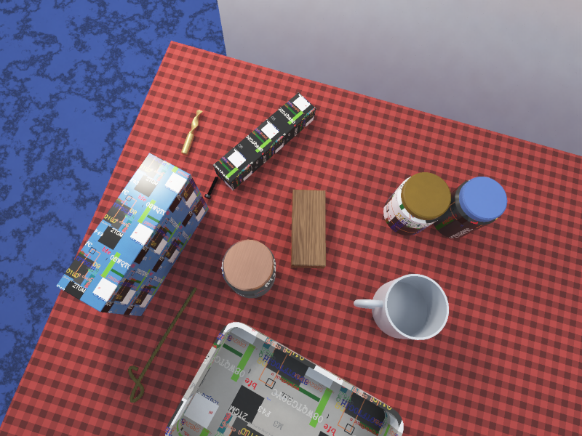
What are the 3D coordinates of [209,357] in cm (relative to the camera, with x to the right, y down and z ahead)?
(-11.0, 18.9, 55.7)

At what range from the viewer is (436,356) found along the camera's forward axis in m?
0.639

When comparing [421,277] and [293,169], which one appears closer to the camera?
[421,277]

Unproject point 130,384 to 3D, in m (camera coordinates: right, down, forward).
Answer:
(-0.238, 0.248, 0.610)

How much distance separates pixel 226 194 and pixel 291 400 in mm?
341

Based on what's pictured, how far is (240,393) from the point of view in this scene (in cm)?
61.0

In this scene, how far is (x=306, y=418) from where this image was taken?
60.5 centimetres

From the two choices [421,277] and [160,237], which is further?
[421,277]

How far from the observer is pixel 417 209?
1.931 ft

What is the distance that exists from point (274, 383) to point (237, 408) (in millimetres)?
64

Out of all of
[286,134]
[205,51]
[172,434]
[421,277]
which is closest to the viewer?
[172,434]

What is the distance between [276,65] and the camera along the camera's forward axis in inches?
45.10

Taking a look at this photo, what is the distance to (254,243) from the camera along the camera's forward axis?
0.564 m

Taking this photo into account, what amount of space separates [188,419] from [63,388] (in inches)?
7.52

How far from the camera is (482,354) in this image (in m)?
0.643

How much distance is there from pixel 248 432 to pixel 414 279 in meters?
0.331

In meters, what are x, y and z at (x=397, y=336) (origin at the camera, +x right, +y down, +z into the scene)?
(0.158, 0.177, 0.610)

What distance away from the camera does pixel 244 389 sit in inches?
24.10

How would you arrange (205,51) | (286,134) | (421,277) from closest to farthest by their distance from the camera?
(421,277)
(286,134)
(205,51)

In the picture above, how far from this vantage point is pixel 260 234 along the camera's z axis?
67.8cm

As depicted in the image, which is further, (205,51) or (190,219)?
(205,51)

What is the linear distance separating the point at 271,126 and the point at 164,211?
256 millimetres

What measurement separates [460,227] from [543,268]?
184 mm
